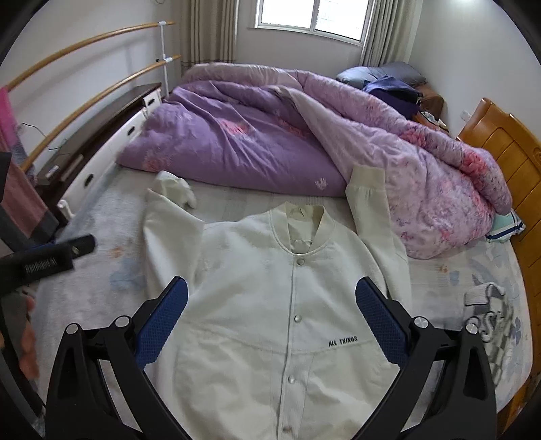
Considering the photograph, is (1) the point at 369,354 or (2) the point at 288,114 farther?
(2) the point at 288,114

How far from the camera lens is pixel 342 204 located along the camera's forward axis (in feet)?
1.850

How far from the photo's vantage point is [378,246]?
0.459 metres

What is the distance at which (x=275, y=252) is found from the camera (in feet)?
1.458

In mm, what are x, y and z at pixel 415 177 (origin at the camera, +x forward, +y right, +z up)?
(499, 440, 138)

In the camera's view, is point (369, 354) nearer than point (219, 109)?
Yes

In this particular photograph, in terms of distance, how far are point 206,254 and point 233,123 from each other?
0.463 meters

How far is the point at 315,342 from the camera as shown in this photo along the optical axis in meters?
0.334

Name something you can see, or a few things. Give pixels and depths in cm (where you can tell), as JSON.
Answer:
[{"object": "bed", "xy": [85, 288]}, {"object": "wooden headboard", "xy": [507, 162]}, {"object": "grey sock", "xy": [484, 301]}, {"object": "purple duvet", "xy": [237, 135], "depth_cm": 58.9}]

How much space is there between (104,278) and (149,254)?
15.1cm

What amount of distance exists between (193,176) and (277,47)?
9.657 feet

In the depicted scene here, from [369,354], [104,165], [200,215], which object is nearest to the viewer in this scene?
[369,354]

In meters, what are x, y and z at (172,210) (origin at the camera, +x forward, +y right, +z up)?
(0.417, -0.218, 0.028)

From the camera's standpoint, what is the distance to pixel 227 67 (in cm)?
74.3

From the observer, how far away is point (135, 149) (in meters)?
0.530

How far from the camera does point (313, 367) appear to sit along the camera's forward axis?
30.2 centimetres

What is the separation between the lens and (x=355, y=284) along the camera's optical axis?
1.316 feet

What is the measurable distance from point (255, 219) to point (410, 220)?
0.447m
